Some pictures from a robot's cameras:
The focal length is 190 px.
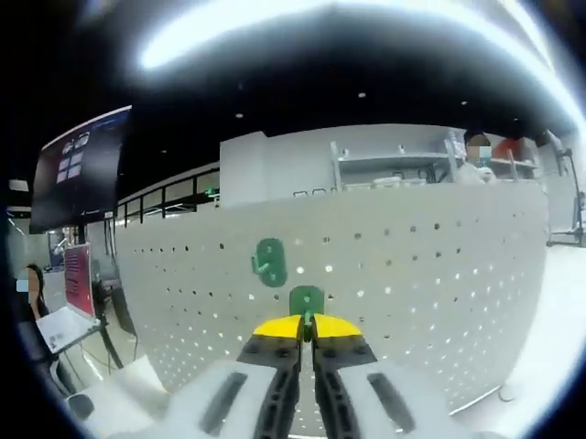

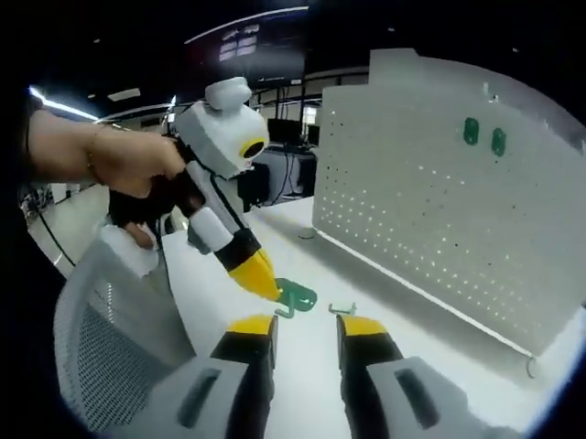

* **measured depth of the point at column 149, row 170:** 12.2 cm
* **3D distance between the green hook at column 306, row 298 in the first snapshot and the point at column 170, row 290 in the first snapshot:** 18.6 cm
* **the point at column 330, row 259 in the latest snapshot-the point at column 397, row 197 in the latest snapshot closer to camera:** The point at column 397, row 197 in the latest snapshot
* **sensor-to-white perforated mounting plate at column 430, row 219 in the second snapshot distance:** 28.4 cm
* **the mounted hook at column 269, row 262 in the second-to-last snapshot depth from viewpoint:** 16.9 cm
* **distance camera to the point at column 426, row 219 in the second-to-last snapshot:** 14.6 cm
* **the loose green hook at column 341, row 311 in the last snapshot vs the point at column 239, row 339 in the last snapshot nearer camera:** The point at column 239, row 339 in the last snapshot
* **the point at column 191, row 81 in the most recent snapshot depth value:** 53.9 cm
